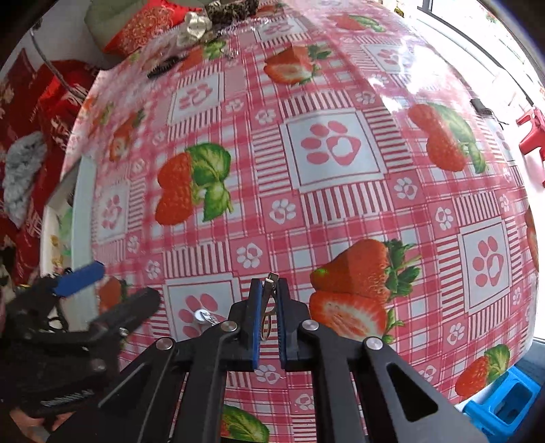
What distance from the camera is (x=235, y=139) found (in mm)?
175

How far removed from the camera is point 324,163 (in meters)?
0.149

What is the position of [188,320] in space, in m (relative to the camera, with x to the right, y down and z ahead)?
(-0.066, 0.074, 0.159)

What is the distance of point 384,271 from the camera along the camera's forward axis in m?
0.126

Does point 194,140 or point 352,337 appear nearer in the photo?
point 352,337

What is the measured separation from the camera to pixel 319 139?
0.154m

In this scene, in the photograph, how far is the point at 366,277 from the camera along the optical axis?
128mm

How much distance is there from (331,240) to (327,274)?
2.3cm

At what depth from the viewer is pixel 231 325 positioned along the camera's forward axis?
74 mm

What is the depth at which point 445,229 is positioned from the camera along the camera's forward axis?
0.385ft

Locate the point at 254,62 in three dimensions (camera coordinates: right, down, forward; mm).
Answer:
(-15, -207, 194)

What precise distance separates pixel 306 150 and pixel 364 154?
0.047 m

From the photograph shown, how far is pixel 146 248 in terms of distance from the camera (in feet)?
0.595

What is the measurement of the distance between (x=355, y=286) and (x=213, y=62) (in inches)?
12.44

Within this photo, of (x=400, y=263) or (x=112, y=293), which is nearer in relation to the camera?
(x=400, y=263)

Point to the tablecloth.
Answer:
(340, 51)

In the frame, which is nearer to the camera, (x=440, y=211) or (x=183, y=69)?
(x=440, y=211)

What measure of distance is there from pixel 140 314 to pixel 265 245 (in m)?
0.098
